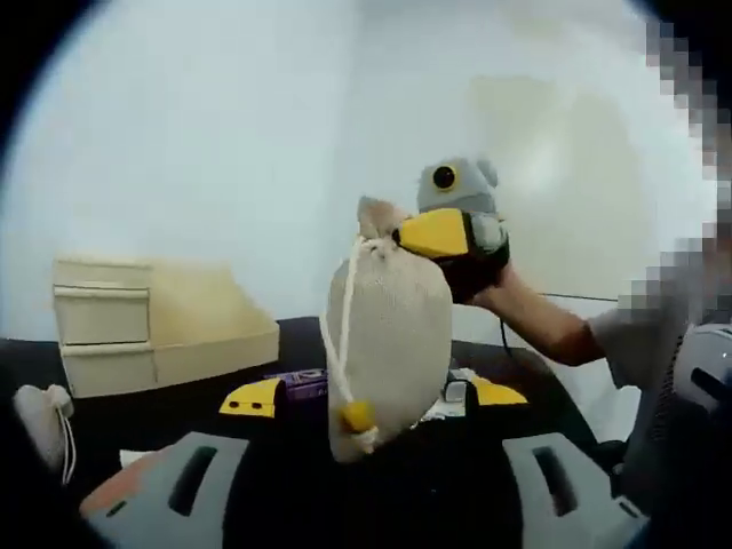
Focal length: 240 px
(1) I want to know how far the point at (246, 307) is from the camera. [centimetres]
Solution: 40.4 cm, roughly.
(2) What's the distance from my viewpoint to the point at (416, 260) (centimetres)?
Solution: 10.0 cm.
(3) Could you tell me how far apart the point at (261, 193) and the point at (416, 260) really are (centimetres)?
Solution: It comes to 58.5 cm.
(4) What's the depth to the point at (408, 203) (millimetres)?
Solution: Around 690 mm.
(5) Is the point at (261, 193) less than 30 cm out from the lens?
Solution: no
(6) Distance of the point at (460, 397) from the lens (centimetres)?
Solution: The camera is 24.0 cm from the point at (460, 397).
